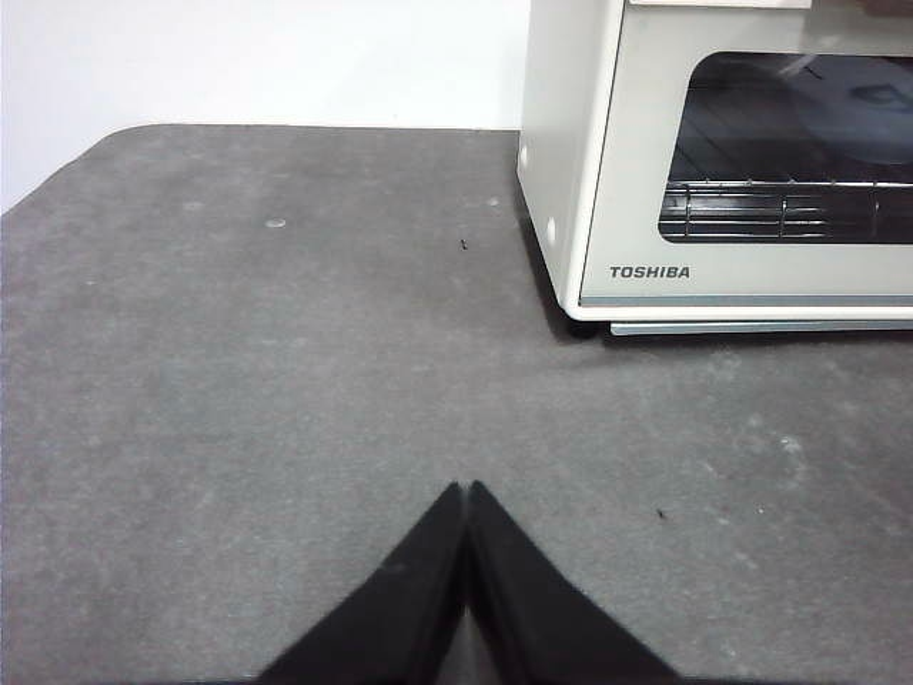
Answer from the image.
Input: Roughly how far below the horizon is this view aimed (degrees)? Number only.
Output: 35
